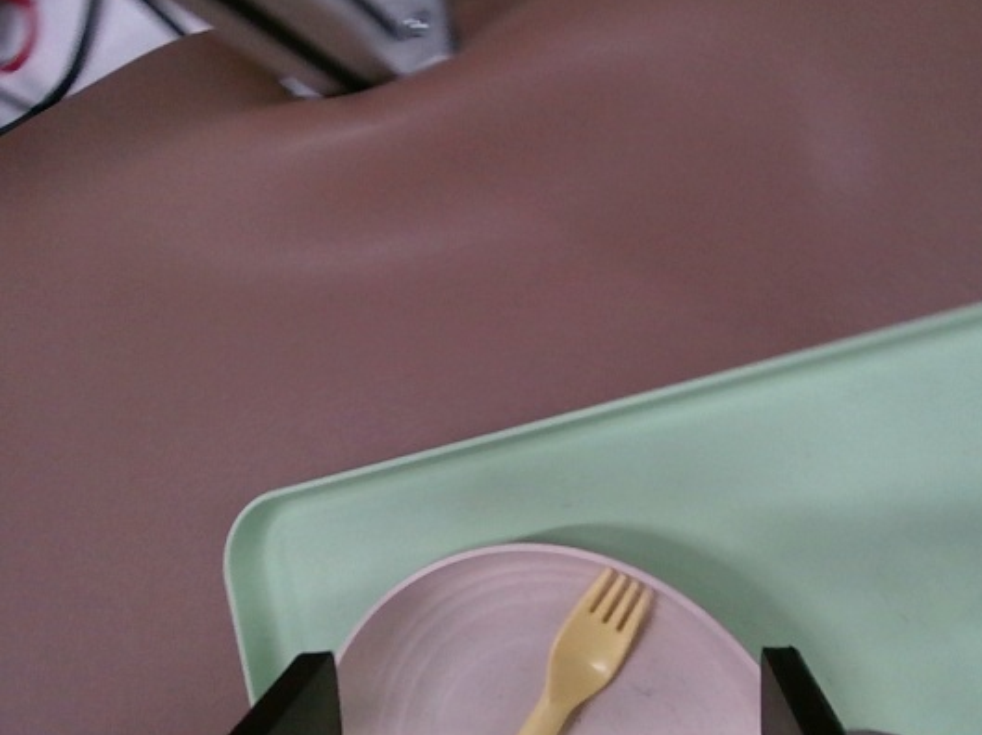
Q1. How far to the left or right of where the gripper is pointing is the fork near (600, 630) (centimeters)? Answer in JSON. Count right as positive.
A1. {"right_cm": 1.2}

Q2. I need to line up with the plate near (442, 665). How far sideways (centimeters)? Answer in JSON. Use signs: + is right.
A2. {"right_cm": -5.2}

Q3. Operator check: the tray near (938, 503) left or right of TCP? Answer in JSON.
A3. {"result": "right"}

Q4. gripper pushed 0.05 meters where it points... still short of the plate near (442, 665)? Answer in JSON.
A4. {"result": true}

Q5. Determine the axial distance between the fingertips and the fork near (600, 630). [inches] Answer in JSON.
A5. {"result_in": 3.9}

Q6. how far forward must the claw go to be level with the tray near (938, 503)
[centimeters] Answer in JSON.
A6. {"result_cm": 8.1}

